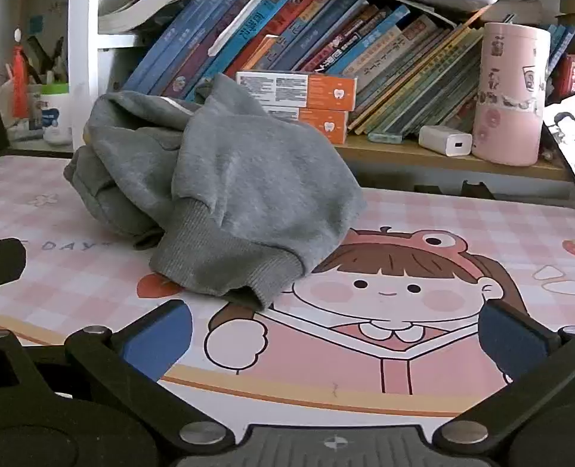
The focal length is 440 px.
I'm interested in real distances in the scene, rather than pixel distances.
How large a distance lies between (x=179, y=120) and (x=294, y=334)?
22.9 cm

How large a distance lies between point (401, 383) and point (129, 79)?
57.5cm

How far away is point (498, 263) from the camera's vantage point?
330 mm

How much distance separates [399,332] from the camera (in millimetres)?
253

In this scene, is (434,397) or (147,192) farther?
(147,192)

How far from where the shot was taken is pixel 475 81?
50.9 cm

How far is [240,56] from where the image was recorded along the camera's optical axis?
562mm

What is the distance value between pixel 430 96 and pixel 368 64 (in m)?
0.09

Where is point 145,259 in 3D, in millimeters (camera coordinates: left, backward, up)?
(109, -328, -21)

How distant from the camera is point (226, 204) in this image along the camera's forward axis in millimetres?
308

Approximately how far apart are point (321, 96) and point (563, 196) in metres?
0.33

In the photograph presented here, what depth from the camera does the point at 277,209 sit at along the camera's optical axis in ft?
1.10

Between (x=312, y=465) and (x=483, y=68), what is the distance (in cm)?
51.0

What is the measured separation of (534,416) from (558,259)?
1.109 ft

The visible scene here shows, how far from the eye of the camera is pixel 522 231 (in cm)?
39.0

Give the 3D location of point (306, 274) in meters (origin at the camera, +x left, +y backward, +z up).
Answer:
(-0.013, -0.310, -0.028)

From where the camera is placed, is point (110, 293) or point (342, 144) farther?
point (342, 144)

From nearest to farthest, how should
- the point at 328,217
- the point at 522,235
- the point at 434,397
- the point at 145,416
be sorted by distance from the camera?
the point at 145,416
the point at 434,397
the point at 328,217
the point at 522,235

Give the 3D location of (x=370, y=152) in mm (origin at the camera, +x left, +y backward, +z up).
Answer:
(-96, -510, 94)

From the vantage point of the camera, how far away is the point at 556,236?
14.80 inches

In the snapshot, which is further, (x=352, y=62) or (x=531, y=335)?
(x=352, y=62)

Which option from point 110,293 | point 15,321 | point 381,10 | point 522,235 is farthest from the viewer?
point 381,10

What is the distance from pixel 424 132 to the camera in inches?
20.14
